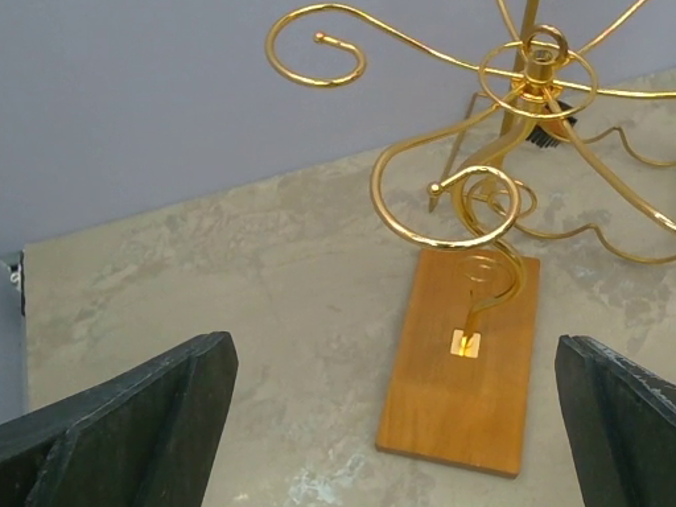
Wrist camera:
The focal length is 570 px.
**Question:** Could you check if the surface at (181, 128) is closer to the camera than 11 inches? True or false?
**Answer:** false

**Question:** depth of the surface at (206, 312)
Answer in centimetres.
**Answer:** 58.1 centimetres

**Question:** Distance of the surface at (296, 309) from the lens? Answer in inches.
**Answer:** 22.5 inches

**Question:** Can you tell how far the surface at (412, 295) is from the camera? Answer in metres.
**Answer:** 0.544 metres

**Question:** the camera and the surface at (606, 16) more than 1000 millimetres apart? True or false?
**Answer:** false

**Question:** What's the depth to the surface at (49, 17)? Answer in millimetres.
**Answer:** 480 millimetres

